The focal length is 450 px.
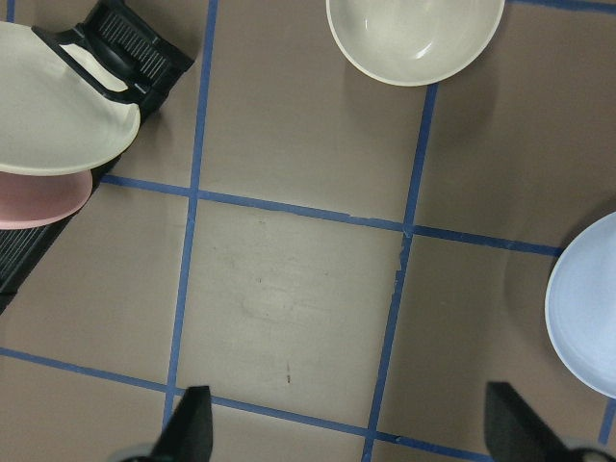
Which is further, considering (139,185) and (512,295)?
(139,185)

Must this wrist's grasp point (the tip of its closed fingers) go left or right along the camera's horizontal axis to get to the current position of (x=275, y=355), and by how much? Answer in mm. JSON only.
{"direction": "left", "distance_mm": 52}

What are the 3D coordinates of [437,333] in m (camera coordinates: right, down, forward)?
(0.138, 0.109, 0.484)

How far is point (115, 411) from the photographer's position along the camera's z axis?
1.804 ft

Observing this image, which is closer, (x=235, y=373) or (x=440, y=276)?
(x=440, y=276)

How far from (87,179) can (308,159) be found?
0.237 meters

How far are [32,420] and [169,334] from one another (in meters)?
0.228

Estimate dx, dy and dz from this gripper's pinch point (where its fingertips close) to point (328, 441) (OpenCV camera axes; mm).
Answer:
(8, 184, 356)

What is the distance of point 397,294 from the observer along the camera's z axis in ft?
1.593

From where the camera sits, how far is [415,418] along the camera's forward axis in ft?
1.637

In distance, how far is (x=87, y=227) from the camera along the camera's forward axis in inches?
20.68

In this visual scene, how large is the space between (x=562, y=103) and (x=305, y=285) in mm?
321

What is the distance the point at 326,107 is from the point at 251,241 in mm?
167

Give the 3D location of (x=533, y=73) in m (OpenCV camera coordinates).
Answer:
(0.221, -0.158, 0.441)

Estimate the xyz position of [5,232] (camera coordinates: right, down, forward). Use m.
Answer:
(-0.354, 0.000, 0.516)

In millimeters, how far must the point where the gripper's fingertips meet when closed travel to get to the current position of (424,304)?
341

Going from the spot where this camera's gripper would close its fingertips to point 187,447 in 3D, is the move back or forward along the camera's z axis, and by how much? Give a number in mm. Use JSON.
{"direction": "back", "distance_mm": 43}

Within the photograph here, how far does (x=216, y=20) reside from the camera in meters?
0.477

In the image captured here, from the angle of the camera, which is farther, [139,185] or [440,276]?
[139,185]

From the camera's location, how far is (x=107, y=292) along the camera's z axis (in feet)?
1.744

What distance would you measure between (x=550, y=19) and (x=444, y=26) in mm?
104

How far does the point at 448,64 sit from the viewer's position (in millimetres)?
410

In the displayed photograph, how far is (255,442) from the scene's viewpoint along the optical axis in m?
0.529

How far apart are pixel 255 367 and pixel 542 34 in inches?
18.22

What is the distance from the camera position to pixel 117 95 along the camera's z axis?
1.492ft
